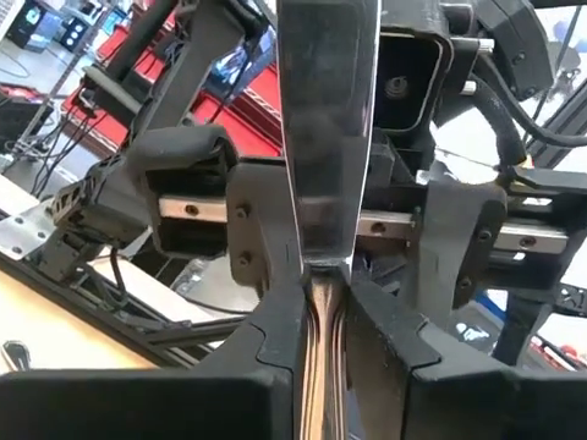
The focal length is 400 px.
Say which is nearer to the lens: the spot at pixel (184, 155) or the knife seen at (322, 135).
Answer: the knife seen at (322, 135)
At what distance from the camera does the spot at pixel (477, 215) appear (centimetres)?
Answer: 14.2 cm
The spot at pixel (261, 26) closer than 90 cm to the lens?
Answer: yes
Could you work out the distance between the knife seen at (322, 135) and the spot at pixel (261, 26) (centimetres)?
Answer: 45.6 cm
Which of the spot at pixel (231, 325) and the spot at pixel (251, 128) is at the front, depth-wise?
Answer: the spot at pixel (231, 325)
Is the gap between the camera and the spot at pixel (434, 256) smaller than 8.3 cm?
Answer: no
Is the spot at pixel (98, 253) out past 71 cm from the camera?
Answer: no
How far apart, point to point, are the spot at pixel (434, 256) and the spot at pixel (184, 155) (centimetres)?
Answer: 10.1 cm
